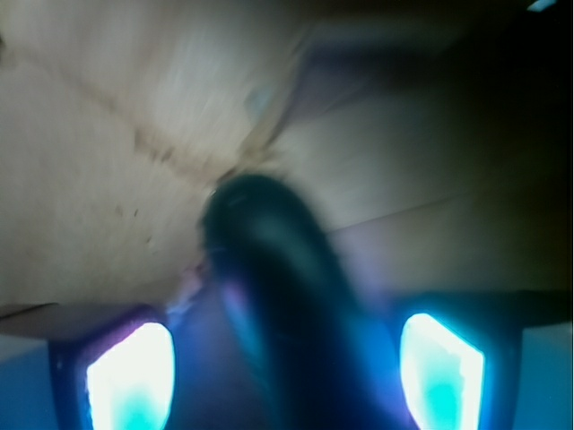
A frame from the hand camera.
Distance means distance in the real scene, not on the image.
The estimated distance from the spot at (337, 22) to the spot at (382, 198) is 5 cm.
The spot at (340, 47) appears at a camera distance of 7 cm.
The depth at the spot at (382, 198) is 7 cm.
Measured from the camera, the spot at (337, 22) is 7 cm away.
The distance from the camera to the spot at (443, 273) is 7 cm.
